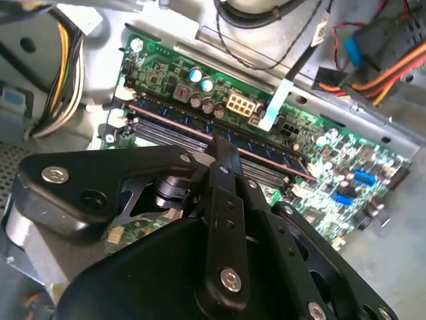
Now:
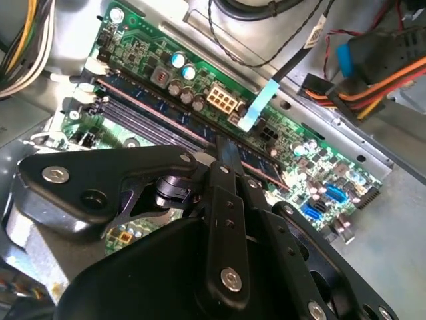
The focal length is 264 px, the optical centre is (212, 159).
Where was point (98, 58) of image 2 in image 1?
[124, 85]
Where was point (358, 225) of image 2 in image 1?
[392, 206]
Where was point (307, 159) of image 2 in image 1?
[331, 148]
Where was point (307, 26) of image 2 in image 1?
[312, 23]
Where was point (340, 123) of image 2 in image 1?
[358, 109]
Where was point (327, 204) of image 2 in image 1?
[357, 189]
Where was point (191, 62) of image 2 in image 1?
[207, 75]
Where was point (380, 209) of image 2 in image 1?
[412, 187]
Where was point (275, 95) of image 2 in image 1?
[290, 92]
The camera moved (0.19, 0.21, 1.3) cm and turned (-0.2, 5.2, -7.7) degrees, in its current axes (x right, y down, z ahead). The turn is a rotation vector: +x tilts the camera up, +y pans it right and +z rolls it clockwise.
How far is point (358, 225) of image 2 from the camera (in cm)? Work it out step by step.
Match in image 1: (392, 206)
Lens distortion: small
Corrected for the turn = (392, 206) rotated by (0.2, -5.2, 7.7) degrees = (352, 223)
Shift in x = 352 − 358 = -6 px, too small to triangulate
Estimated depth ≈ 22.5 cm
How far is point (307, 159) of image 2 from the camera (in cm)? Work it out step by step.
Match in image 1: (331, 148)
Lens distortion: small
Corrected for the turn = (331, 148) rotated by (0.2, -5.2, 7.7) degrees = (304, 161)
Shift in x = 304 − 307 = -3 px, too small to triangulate
Estimated depth ≈ 20.6 cm
